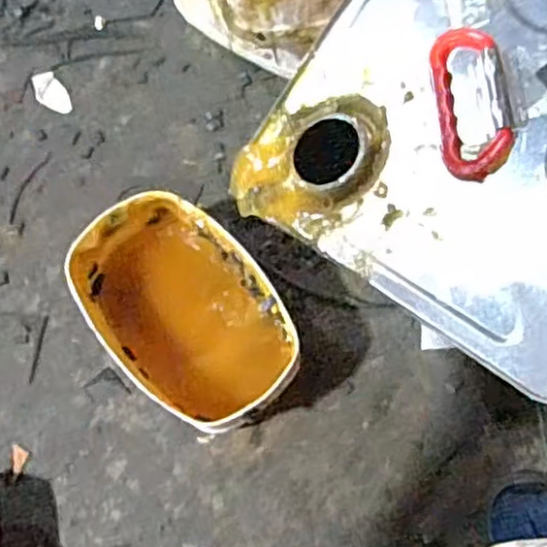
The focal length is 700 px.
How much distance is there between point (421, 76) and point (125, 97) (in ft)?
1.260

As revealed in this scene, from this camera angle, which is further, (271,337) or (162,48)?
(162,48)

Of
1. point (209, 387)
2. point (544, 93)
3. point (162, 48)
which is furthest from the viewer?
point (162, 48)

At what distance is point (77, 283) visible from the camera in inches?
22.12

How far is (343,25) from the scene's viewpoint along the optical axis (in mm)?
407

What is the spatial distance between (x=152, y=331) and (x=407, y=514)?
0.262 meters

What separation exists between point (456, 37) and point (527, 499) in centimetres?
37.5

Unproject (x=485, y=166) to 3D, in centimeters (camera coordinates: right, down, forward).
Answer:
(10.5, -5.3, 34.4)

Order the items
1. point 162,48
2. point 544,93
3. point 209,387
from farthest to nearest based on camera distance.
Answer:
point 162,48 > point 209,387 > point 544,93

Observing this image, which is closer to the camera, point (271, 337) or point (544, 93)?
point (544, 93)

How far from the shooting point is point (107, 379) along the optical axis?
61.6 centimetres

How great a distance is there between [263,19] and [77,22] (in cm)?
25.9

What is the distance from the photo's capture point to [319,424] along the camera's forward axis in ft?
1.962

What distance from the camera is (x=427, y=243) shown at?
13.69 inches

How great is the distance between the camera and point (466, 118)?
1.162 ft

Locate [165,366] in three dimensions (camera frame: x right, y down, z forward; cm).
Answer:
(-9.0, 7.8, 59.4)

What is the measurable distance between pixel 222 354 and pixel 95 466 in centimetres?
14.6

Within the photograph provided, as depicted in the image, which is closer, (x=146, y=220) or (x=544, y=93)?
(x=544, y=93)

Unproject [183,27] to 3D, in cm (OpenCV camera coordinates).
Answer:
(-8.7, -24.2, 69.1)

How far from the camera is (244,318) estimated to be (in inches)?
23.23

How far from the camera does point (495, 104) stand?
347 mm

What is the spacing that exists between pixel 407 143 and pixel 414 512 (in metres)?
0.340

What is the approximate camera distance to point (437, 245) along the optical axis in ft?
1.133
